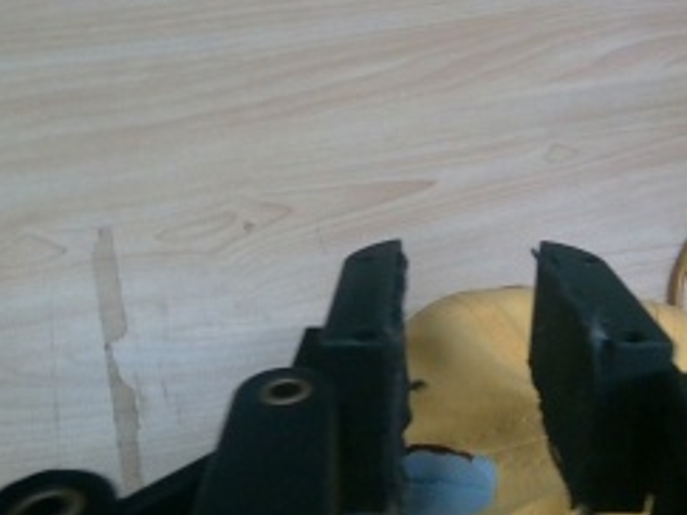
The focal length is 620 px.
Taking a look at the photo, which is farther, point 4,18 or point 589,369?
point 4,18

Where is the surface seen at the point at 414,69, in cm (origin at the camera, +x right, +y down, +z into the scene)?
(4.0, -10.4, 34.2)

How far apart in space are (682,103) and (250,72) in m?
0.246

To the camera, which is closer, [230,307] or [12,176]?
[230,307]

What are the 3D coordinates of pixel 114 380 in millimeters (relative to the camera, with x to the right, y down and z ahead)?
(-91, 50, 256)

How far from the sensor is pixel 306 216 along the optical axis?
0.295m

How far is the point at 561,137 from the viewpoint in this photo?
324 millimetres

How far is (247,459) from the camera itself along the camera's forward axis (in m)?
0.062

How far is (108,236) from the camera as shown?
287 millimetres

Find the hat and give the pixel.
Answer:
(479, 360)

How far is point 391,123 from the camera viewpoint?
1.062ft

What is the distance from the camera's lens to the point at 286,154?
0.312 m

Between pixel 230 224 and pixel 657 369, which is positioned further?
pixel 230 224

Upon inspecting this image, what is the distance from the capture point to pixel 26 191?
0.974ft

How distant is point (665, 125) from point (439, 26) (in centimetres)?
14.2

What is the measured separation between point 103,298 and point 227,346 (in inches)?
2.27

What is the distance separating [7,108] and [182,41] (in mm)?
92

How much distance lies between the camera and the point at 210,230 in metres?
0.290
